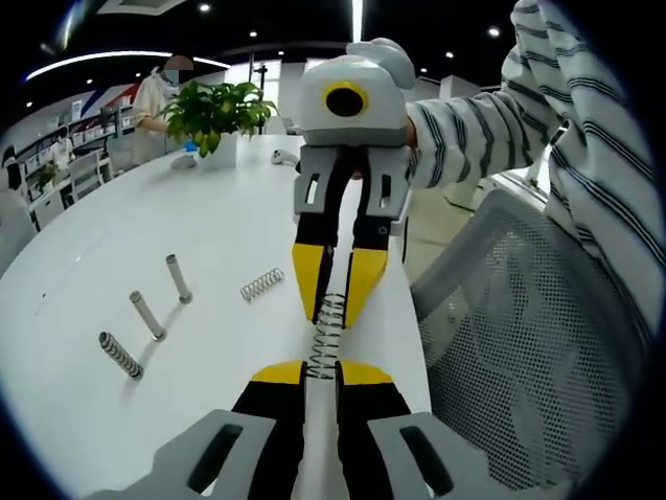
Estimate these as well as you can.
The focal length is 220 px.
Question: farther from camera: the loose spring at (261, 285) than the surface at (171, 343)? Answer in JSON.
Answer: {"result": true}

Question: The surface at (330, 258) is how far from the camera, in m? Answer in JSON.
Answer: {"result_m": 0.142}

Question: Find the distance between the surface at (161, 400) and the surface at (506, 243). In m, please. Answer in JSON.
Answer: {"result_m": 0.358}

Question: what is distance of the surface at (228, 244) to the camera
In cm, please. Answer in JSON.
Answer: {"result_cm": 30.0}

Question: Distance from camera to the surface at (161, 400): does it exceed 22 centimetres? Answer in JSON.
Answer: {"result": false}

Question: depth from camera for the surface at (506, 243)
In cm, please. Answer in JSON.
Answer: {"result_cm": 18.1}

